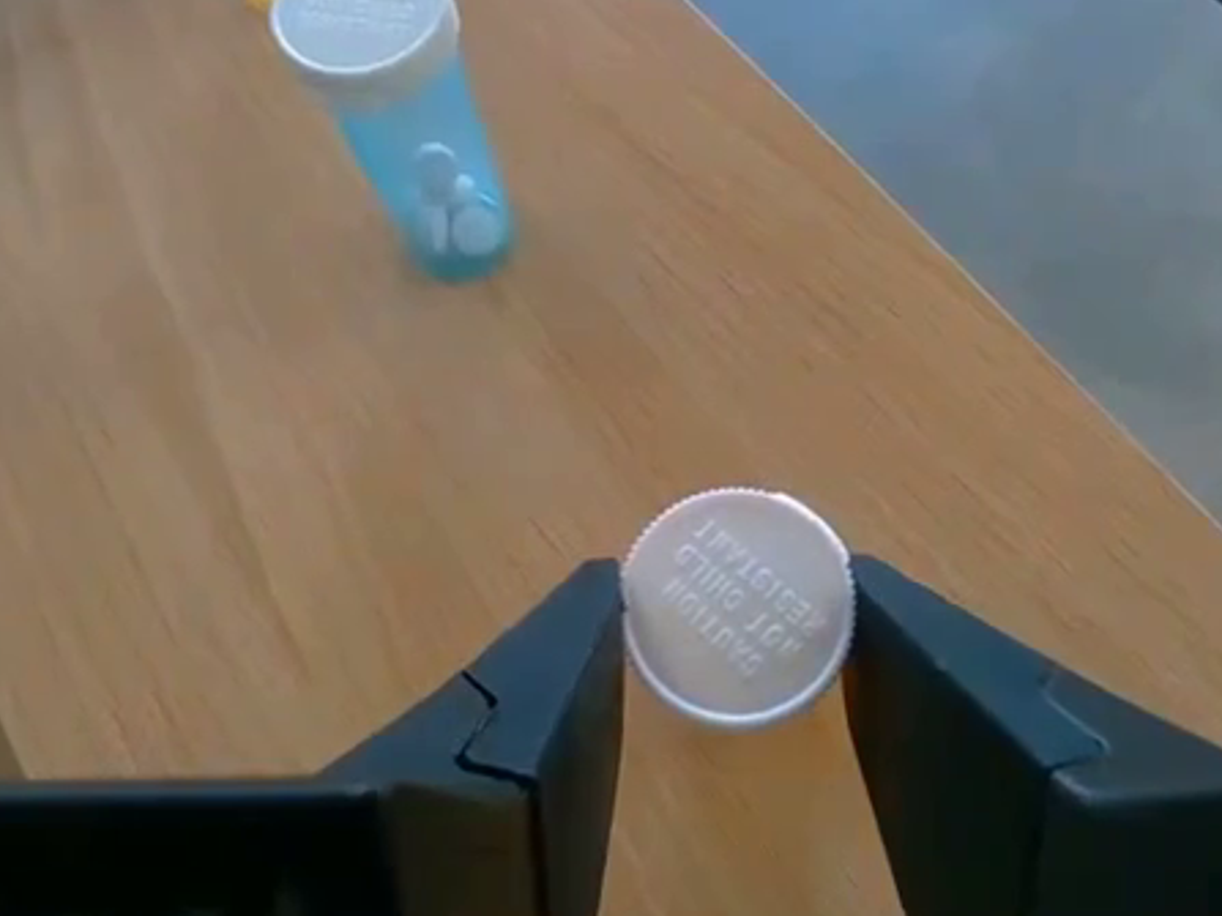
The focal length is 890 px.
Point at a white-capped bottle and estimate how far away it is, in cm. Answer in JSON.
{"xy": [736, 608], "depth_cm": 9.8}
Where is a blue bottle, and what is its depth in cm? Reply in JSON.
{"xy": [416, 118], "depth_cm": 13.8}
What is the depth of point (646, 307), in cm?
17.7
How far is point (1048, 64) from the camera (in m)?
1.381
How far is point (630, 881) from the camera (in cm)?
14.3
